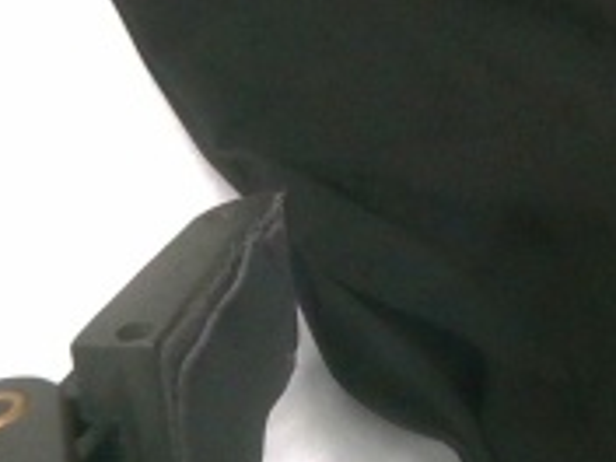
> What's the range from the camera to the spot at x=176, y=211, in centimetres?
About 14.2 centimetres
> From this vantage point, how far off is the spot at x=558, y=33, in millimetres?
About 154 millimetres
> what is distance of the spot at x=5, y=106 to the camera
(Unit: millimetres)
About 157 millimetres
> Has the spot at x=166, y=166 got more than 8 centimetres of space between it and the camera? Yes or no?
Yes
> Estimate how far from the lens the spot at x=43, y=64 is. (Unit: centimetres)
About 16.0 centimetres
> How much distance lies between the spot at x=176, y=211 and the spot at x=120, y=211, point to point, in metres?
About 0.013 metres
